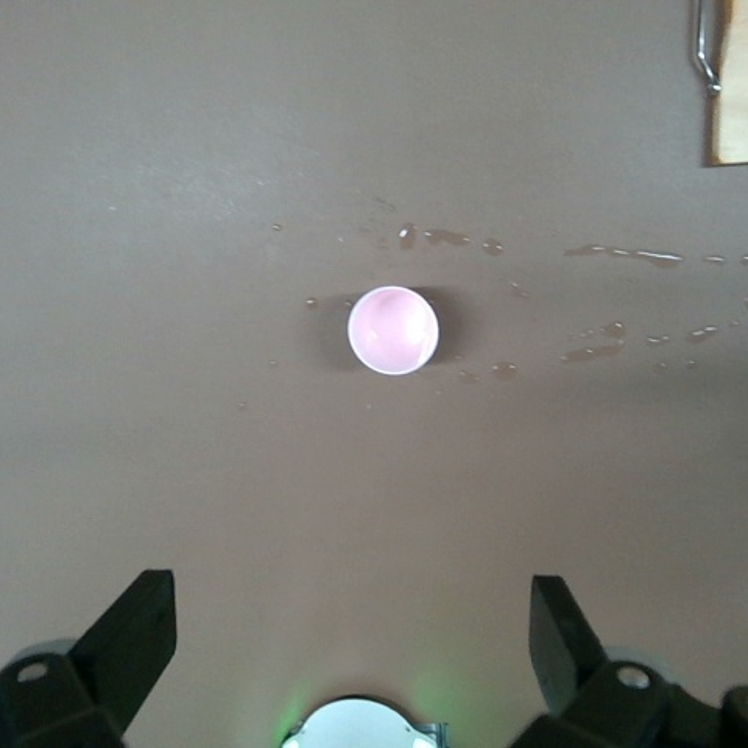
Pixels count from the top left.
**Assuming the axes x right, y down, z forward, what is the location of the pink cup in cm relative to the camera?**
(0.0, -4.5, 55.6)

